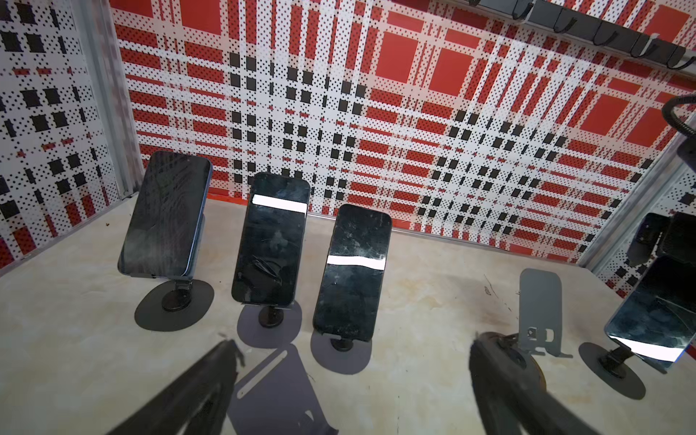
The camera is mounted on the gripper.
Q: Tell me the along-axis distance from the gripper's tips to the phone near 264,283.
A: Still 165 millimeters.
Q: How far away from the viewer does the grey stand near 177,302 sit?
A: Its depth is about 323 millimeters.
Q: The gripper needs to line up with the phone near 264,283; what side-to-side move does that take?
A: Should be 102 millimeters to the left.
Q: Should you shift left or right to be lined up with the grey stand near 177,302?
A: Easy: left.
